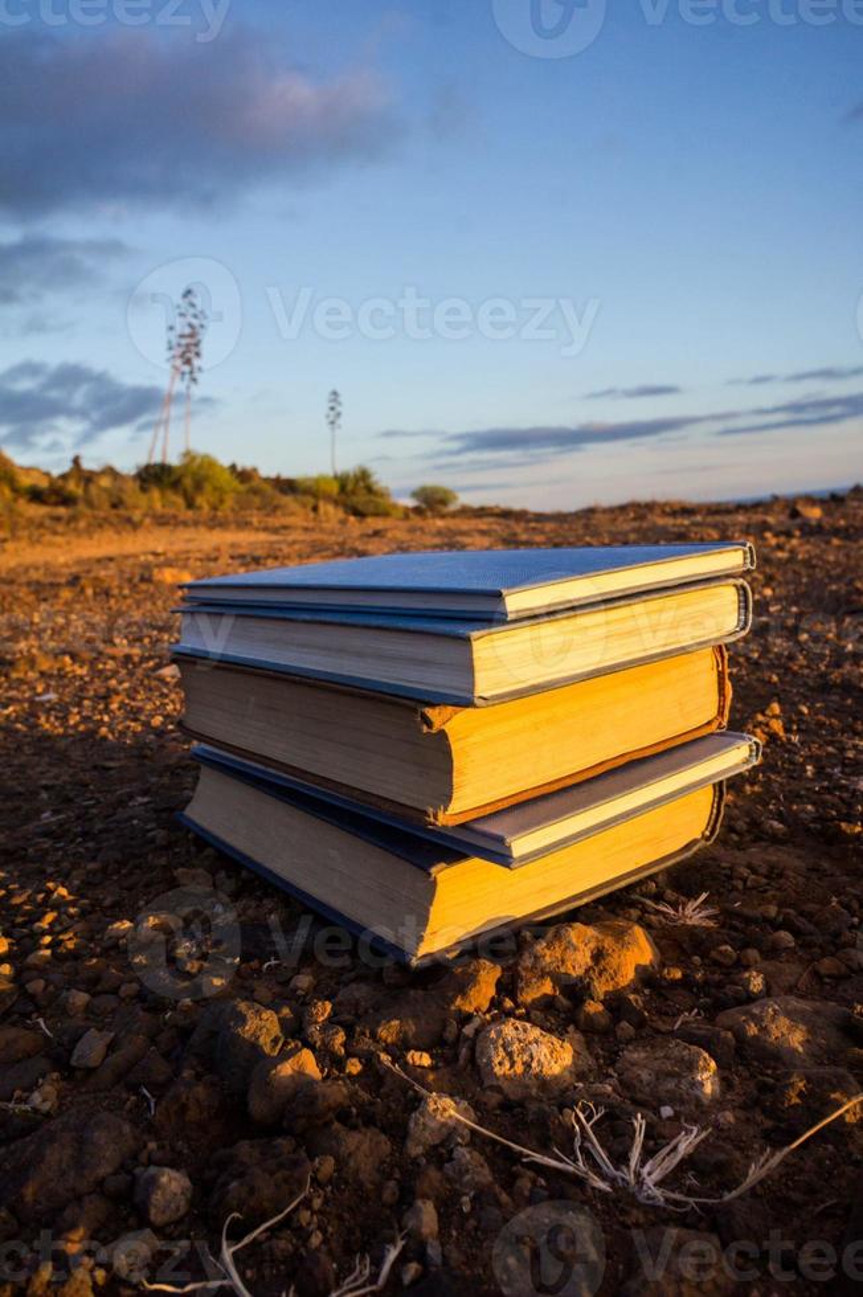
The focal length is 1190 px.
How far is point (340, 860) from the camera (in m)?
0.534
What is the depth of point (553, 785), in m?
0.504
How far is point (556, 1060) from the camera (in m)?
0.422
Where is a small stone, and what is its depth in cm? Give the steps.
Pixel: (587, 960)
Opposite edges: (519, 974), (655, 946)
Apparent size = √((655 - 519)² + (974 - 946)²) = 139 px
Real size ≈ 5.6 cm
Depth = focal length × real size / apparent size = 1190 × 5.6 / 139 = 47.9 cm
